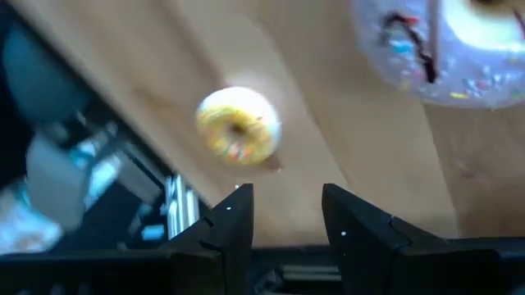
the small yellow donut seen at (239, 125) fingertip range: 71 mm.
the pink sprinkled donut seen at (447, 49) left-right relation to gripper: Right.
